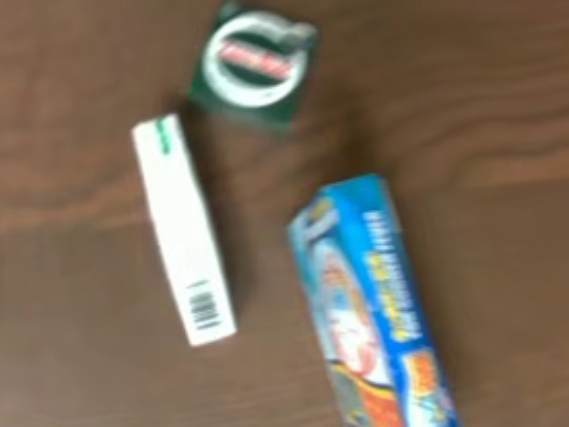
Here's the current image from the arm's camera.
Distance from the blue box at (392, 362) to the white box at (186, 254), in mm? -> 120 mm
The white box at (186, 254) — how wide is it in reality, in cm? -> 3.0 cm
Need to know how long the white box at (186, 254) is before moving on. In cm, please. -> 12.1 cm
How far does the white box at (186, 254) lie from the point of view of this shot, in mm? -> 348 mm
